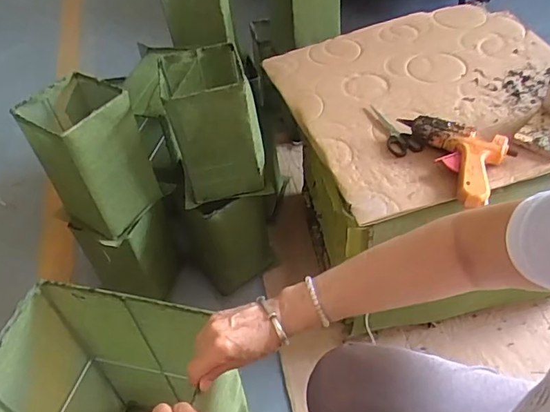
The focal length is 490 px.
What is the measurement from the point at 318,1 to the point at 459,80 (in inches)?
14.93

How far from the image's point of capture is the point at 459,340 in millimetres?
984

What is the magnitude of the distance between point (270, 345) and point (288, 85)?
66.8 cm

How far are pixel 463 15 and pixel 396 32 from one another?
0.175m

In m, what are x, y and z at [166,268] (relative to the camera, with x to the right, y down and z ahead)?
(-0.261, 0.150, 1.179)

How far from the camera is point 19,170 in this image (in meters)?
1.712

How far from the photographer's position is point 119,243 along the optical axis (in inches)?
35.31

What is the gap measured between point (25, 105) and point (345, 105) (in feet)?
1.919

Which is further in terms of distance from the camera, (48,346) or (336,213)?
(336,213)

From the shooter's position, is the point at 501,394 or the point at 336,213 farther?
the point at 336,213

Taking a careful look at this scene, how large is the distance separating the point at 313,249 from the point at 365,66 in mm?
447

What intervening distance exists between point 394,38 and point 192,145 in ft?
1.845

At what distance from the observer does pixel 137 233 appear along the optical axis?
941mm

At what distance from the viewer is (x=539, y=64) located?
101.0cm

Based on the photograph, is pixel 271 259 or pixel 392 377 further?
pixel 271 259

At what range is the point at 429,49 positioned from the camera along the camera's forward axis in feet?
3.584

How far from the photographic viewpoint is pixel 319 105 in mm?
990

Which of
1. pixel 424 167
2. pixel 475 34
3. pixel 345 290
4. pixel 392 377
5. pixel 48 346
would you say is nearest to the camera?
pixel 392 377

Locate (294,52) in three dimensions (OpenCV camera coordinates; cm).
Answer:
(4.6, -35.9, 114.6)

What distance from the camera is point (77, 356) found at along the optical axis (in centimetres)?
77.3

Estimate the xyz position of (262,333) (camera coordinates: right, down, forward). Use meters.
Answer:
(-0.014, 0.138, 0.529)

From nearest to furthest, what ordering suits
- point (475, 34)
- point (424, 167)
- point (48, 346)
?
point (48, 346), point (424, 167), point (475, 34)

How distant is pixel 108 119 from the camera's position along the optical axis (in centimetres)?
78.8
